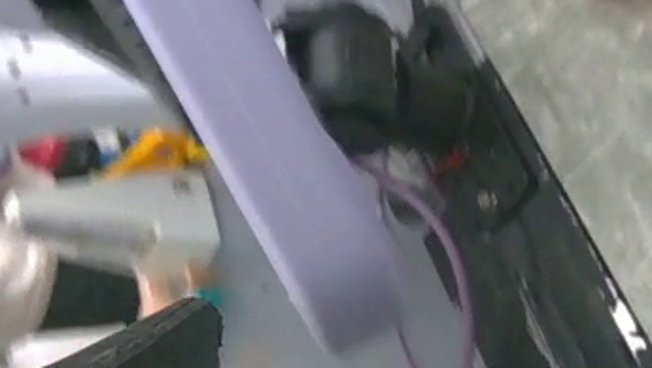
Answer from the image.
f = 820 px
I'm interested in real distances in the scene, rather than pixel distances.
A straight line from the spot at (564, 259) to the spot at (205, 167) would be 58.3cm long.
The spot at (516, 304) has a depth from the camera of 52.9cm.
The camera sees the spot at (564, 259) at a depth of 50.3cm.
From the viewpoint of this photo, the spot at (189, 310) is 14.1cm away.
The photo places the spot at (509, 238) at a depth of 54.6cm.
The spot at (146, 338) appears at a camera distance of 12.4cm.
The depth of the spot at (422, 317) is 62.0cm.
